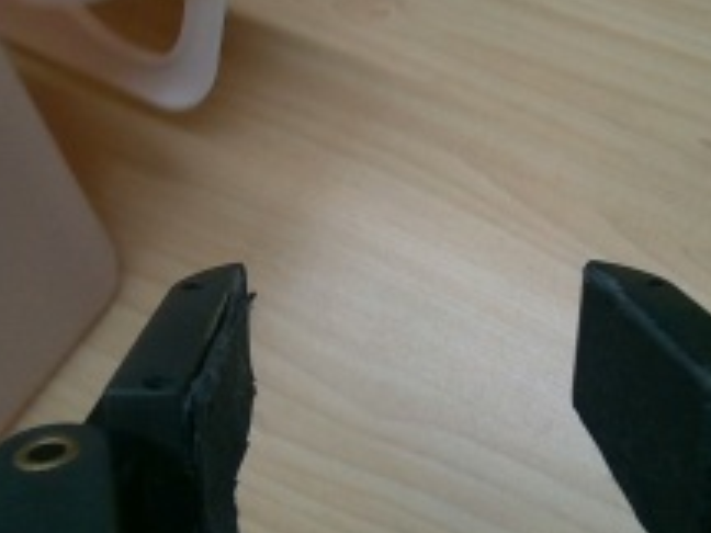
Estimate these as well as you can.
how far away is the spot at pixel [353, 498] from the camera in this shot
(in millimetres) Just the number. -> 233
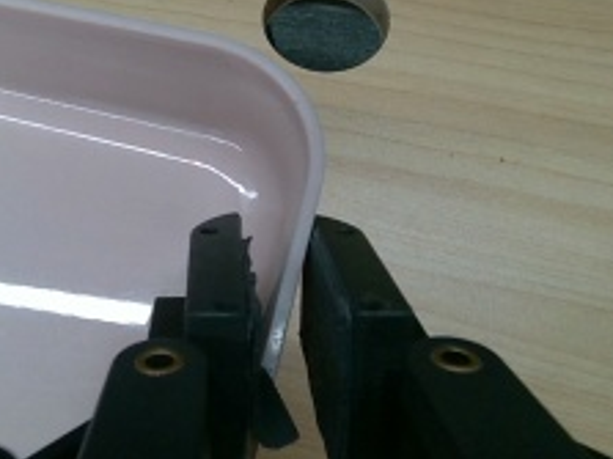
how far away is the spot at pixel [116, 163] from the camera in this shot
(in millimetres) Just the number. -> 156
